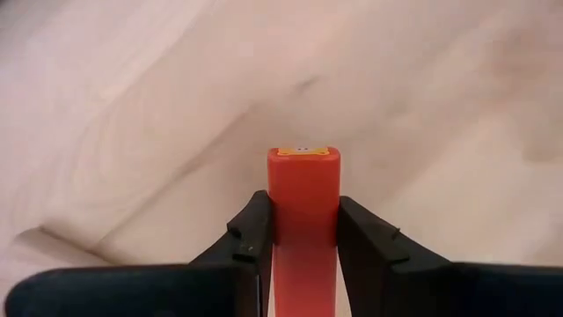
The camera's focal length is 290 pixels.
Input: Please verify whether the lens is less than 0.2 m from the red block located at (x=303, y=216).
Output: Yes
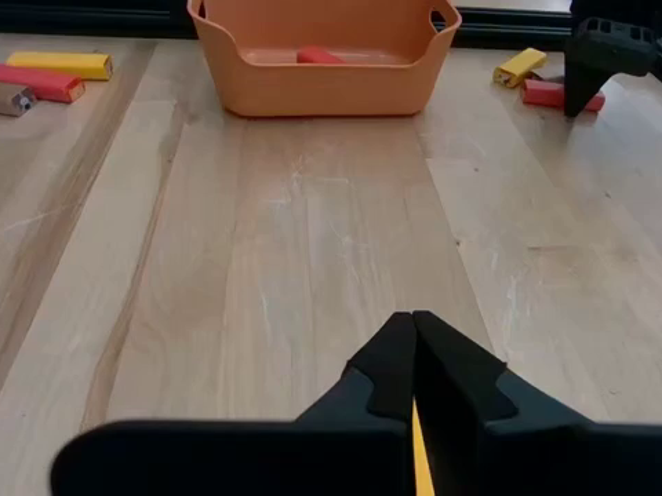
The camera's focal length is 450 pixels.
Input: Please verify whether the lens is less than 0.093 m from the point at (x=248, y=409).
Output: No
